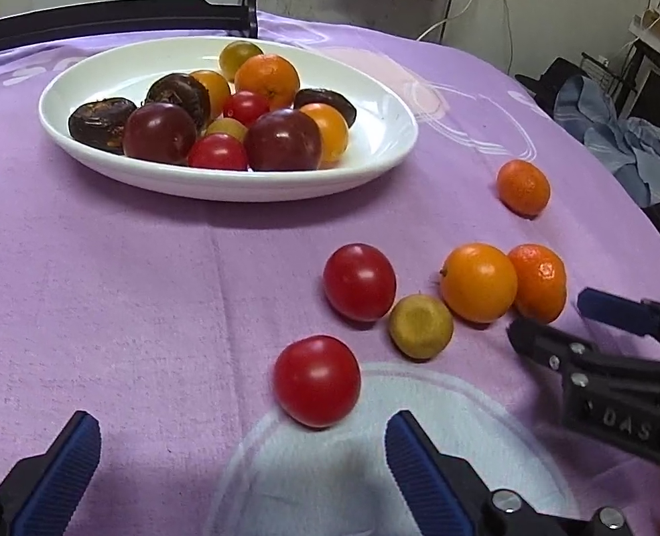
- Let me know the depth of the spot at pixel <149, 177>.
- 16.7 centimetres
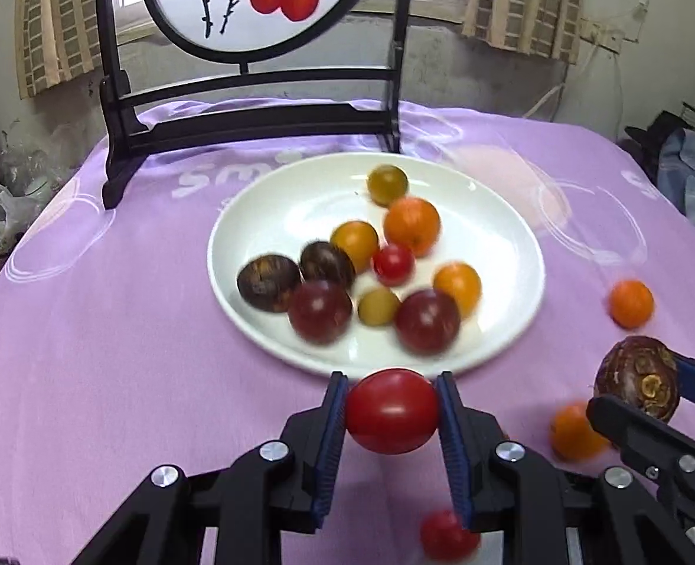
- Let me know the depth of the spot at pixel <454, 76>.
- 91.5 centimetres
